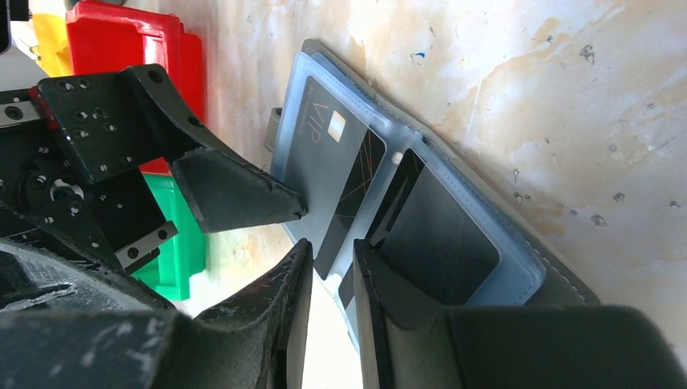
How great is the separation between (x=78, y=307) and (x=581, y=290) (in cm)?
14.9

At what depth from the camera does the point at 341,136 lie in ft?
0.473

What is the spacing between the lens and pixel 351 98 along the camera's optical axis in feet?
0.451

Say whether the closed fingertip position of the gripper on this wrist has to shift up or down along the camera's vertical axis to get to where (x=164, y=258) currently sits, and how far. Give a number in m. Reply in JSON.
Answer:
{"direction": "down", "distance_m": 0.035}

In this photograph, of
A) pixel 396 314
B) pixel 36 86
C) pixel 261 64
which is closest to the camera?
pixel 396 314

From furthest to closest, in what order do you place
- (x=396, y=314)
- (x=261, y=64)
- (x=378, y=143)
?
1. (x=261, y=64)
2. (x=378, y=143)
3. (x=396, y=314)

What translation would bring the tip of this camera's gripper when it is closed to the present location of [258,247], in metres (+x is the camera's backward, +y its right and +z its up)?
(-0.103, -0.057, -0.016)

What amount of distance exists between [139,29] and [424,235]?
0.255 m

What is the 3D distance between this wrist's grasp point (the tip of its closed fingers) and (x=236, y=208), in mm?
69

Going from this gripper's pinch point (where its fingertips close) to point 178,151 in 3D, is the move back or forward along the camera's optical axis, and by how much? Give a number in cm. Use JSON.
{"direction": "forward", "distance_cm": 4.1}

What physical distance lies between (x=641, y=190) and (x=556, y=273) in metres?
0.028

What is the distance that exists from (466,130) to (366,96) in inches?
1.72

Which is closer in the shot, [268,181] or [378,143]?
[378,143]

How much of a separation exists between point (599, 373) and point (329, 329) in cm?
17.7

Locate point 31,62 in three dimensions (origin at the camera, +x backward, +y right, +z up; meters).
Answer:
(-0.165, -0.149, 0.064)

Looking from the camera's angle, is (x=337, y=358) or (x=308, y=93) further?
(x=337, y=358)

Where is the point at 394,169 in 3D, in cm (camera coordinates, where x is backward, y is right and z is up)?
(-12.8, 1.8, 1.0)

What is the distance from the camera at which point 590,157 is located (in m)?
0.090

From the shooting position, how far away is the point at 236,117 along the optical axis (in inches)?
9.93

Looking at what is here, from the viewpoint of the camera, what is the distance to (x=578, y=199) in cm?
9.3

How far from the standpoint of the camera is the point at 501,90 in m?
0.105

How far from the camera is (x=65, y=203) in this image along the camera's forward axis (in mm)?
155

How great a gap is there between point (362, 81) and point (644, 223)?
0.348 feet

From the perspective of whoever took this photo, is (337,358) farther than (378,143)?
Yes

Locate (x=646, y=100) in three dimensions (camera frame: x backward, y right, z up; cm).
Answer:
(-8.0, 7.0, 2.2)

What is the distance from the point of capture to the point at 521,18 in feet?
0.323

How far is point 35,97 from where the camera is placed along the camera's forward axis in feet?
0.515
